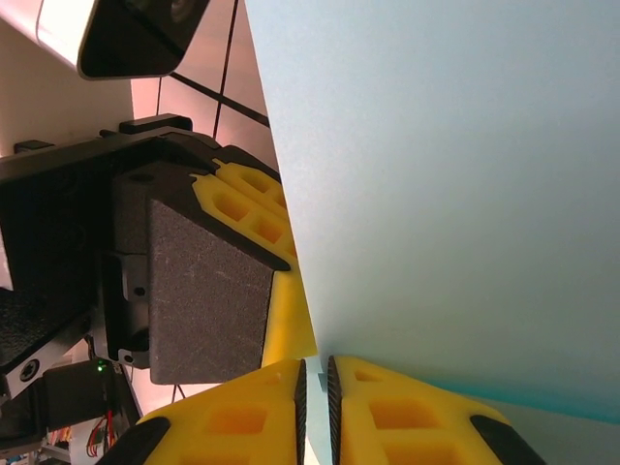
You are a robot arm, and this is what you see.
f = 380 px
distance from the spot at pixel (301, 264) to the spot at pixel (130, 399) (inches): 15.1
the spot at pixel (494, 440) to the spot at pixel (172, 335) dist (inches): 3.1
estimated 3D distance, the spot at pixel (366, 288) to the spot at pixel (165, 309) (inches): 2.2
